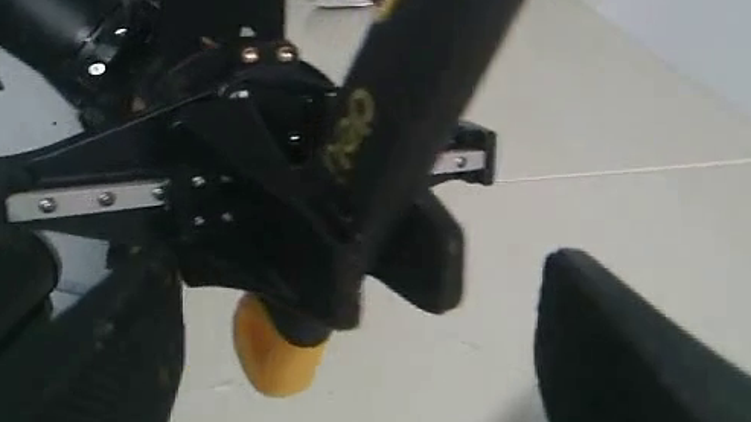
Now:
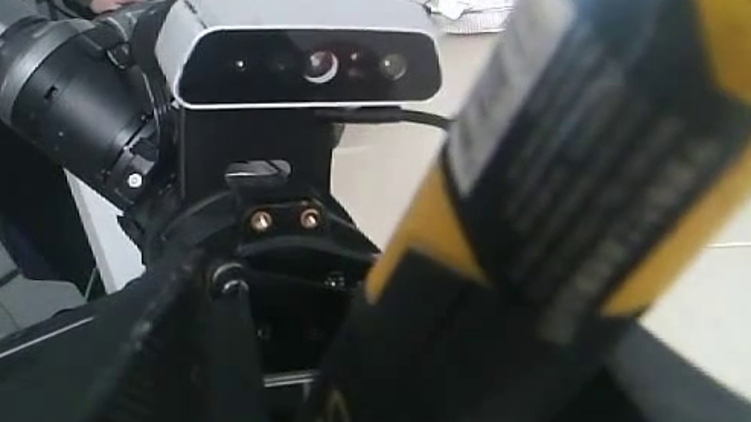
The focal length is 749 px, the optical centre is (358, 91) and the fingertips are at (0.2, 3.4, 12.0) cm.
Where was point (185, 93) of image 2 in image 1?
out of view
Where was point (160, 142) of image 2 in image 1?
[131, 25]
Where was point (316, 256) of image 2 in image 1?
[292, 82]
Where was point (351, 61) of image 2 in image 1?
out of view
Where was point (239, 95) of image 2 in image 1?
out of view
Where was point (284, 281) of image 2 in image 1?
[274, 93]
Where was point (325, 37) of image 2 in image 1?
out of view
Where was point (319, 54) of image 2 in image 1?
out of view
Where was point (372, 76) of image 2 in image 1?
out of view
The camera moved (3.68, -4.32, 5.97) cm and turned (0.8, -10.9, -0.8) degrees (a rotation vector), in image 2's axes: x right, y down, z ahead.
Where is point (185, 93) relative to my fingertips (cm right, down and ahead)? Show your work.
Same point in image 1: out of view, so can't triangulate
Depth ≈ 19.8 cm
Right of the camera = (x - centre x) * depth / focal length = (185 - 358) * 19.8 / 749 = -4.6 cm
Down from the camera = (y - centre y) * depth / focal length = (93 - 91) * 19.8 / 749 = 0.1 cm
From the fingertips = (right, down, depth) - fingertips = (-4.6, 0.1, 19.8) - (0.2, 3.4, 12.0) = (-4.8, -3.3, 7.8) cm
Between the fingers? no
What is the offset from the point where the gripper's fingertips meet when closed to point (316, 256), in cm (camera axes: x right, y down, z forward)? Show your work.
Same point in image 1: (292, 82)
Lens distortion: small
With the camera's turn undone = (292, 82) rotated by (-0.8, 10.9, 0.8) degrees = (435, 93)
Disparity in y = 93 - 256 = -163 px
Pixels from centre = 93 - 91 = 2 px
Depth = (focal length * move down - pixels from centre * move ahead) / disparity = (749 * (-4.32) - 2 * 5.97) / (-163) = (-3235.68 - 11.94) / (-163) = -3247.62 / (-163) = 19.9 cm
Right of the camera = (x - centre x) * depth / focal length = (316 - 358) * 19.9 / 749 = -1.1 cm
Down from the camera = (y - centre y) * depth / focal length = (256 - 91) * 19.9 / 749 = 4.4 cm
From the fingertips = (right, down, depth) - fingertips = (-1.1, 4.4, 19.9) - (0.2, 3.4, 12.0) = (-1.3, 1.0, 7.9) cm
Between the fingers? no
